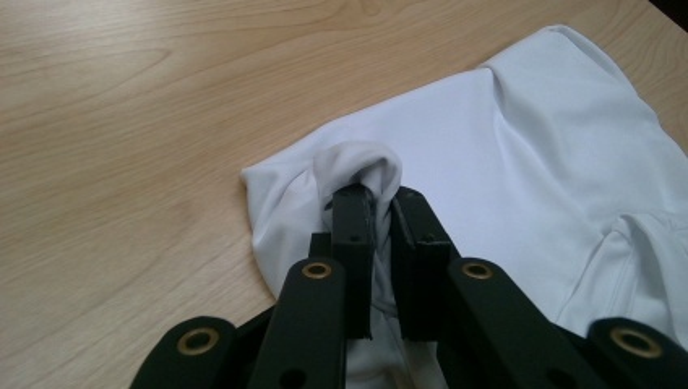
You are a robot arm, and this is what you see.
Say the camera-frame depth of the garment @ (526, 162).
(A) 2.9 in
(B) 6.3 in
B
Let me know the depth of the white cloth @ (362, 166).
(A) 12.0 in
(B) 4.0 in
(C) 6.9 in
B
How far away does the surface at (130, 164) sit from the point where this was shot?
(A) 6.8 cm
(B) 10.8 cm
B
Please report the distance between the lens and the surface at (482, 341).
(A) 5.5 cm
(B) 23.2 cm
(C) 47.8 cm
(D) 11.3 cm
A
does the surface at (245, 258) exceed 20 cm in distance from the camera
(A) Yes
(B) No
B
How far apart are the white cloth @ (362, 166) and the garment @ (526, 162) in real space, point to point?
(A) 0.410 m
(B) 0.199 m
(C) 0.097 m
C
